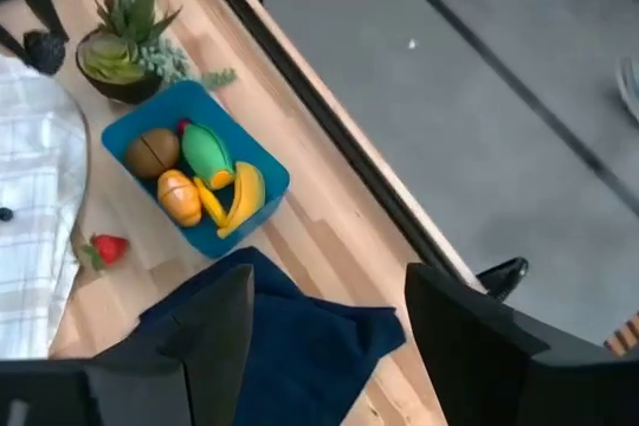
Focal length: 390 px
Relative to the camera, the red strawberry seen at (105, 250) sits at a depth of 0.403 metres.
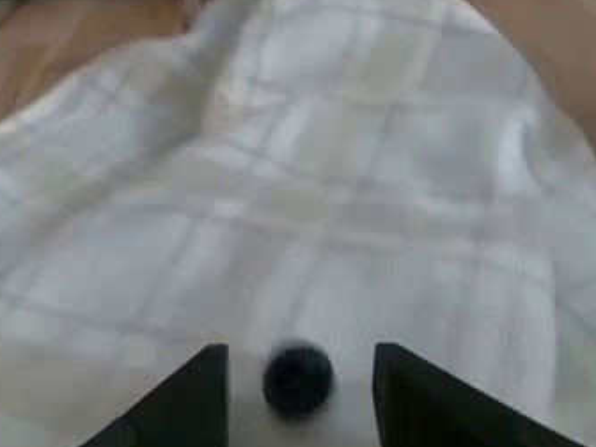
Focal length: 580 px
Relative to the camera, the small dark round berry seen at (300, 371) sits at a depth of 0.117 metres.
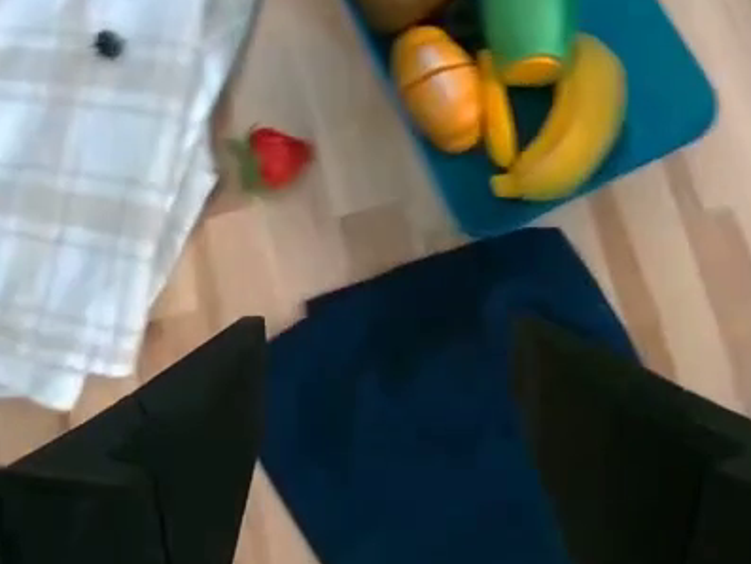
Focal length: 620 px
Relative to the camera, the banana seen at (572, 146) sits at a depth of 0.305 metres.
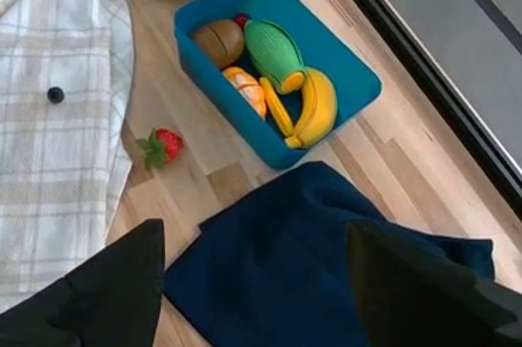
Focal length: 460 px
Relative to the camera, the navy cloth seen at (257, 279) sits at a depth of 0.404 metres.
